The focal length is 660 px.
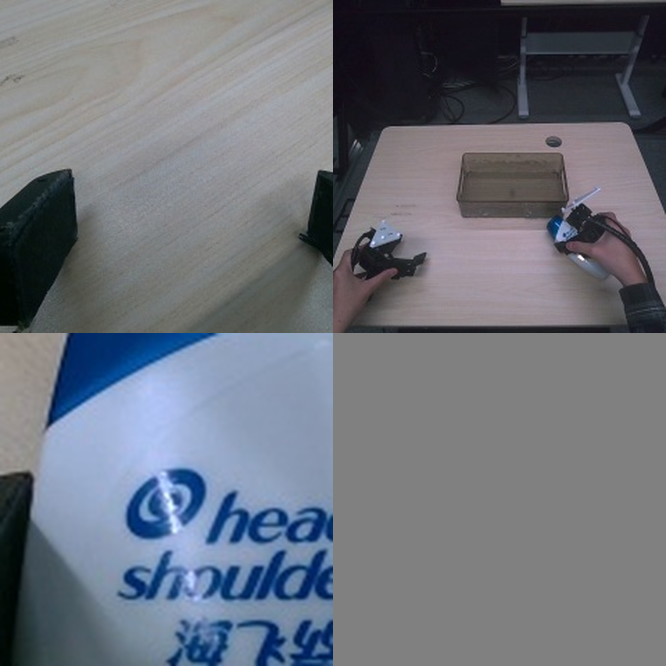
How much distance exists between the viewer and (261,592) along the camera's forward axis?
6.8 cm

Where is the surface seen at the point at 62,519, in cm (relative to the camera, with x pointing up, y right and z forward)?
(-0.2, -1.2, 7.7)

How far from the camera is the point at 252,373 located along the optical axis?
0.230 ft

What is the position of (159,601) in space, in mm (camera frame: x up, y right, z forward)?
(-11, -1, 70)

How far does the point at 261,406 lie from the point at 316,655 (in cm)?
2.6

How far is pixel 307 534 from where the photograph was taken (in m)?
0.068

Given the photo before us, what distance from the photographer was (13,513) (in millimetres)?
82

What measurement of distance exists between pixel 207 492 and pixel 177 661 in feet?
0.058

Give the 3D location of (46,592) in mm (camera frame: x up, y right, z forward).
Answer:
(-11, -14, 78)

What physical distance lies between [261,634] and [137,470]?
22 millimetres

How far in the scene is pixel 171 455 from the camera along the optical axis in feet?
0.233

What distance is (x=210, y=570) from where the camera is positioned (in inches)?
2.71

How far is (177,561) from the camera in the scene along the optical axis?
7.0 centimetres

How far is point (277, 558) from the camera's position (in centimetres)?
6.8

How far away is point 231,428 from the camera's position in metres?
0.070

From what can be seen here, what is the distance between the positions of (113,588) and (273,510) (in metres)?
0.019

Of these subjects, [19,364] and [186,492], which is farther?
[19,364]

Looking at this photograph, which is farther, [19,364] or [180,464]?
[19,364]

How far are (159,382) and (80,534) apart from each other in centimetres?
1.9

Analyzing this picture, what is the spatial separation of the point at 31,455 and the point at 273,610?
6.6 cm
